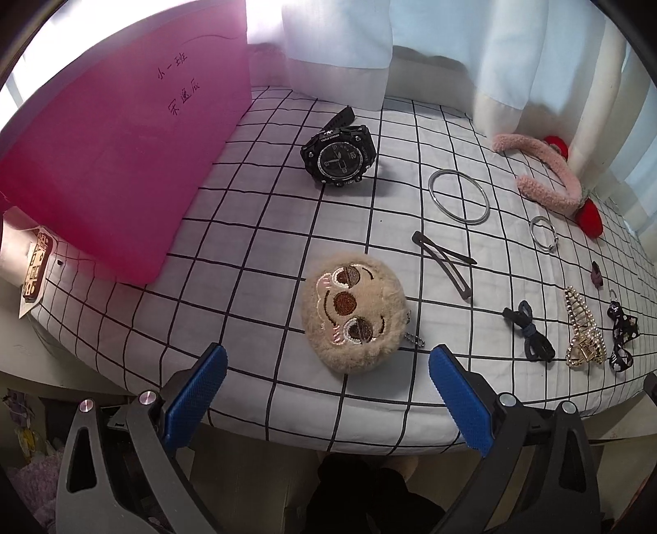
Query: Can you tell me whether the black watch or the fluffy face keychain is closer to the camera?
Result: the fluffy face keychain
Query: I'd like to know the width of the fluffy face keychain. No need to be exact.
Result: 6 cm
